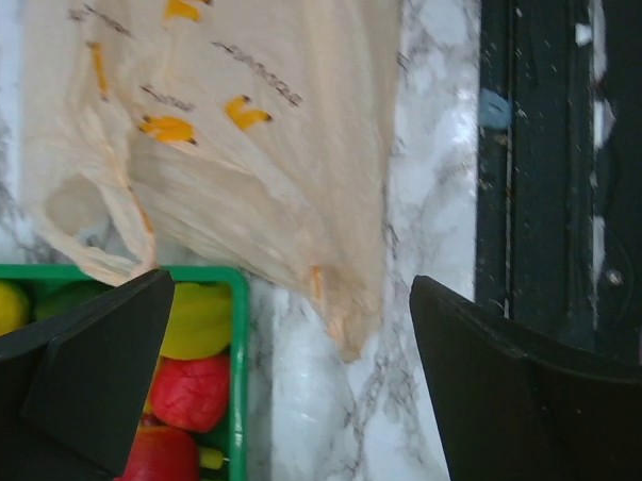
[request] Is the direct distance between the red apple near <188, 392> and the gripper's fingertips at most 400 mm? Write 1 for yes and 0 for no.
[reply] 1
[request] The green tray near <53, 275>: which way does the bag near <210, 110> have to move to get there, right or left?
[reply] left
[request] To bring the green tray near <53, 275> over to the bag near <210, 110>, does the robot need to move it down or up in the image?
[reply] up
